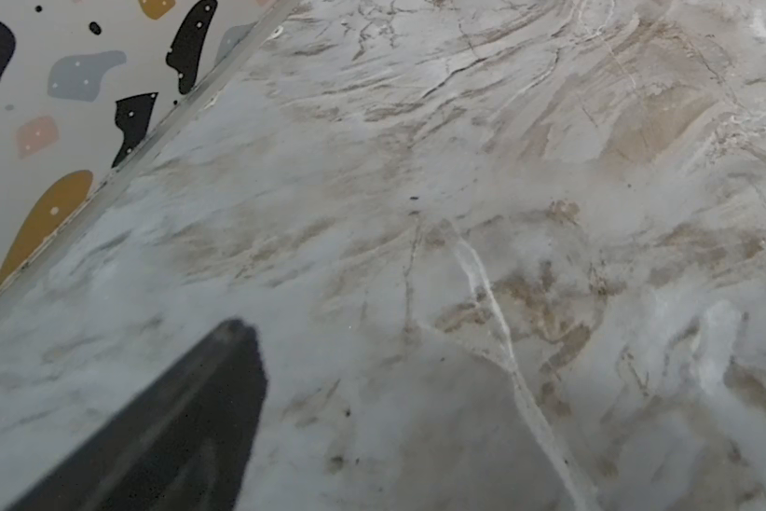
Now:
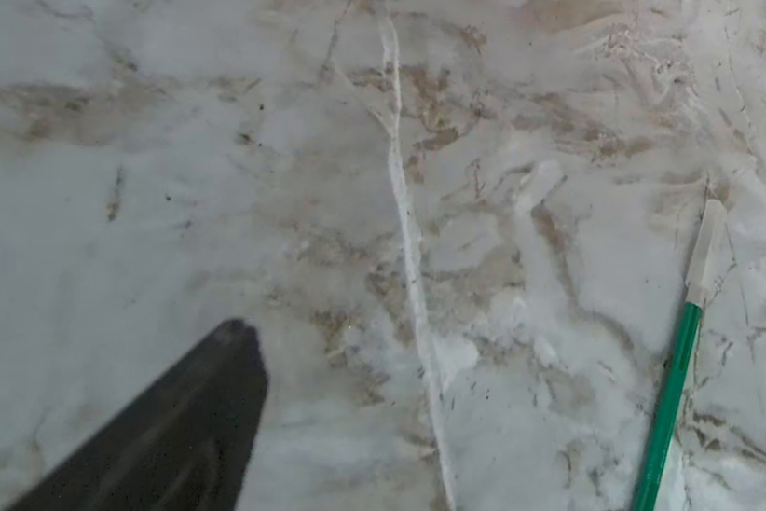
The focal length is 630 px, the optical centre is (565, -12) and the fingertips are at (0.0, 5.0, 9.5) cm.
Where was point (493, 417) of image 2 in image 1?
out of view
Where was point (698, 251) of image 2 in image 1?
out of view
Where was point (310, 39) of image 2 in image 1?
[383, 306]
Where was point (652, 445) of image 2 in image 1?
out of view
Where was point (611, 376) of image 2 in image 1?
out of view
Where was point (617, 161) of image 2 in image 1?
out of view
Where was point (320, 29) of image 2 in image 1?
[390, 290]
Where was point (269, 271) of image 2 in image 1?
out of view
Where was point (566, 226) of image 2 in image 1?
out of view
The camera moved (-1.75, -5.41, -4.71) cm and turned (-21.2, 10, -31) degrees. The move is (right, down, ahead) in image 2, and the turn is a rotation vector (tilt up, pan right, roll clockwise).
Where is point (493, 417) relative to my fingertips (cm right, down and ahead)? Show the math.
Same point in image 1: out of view, so can't triangulate
Estimated depth: about 23.9 cm
Right of the camera: about -2.7 cm
Down from the camera: about 15.2 cm
From the fingertips = (right, down, depth) - fingertips = (-2.7, 15.2, 23.9) - (0.0, 5.0, 9.5) = (-2.7, 10.2, 14.4) cm
Between the fingers? no
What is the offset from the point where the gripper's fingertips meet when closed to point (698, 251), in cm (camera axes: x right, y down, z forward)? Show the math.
Same point in image 1: out of view, so can't triangulate
Estimated depth: about 30.0 cm
Right of the camera: about 6.3 cm
Down from the camera: about 11.7 cm
From the fingertips = (right, down, depth) - fingertips = (6.3, 11.7, 30.0) - (0.0, 5.0, 9.5) = (6.3, 6.7, 20.5) cm
Between the fingers? no
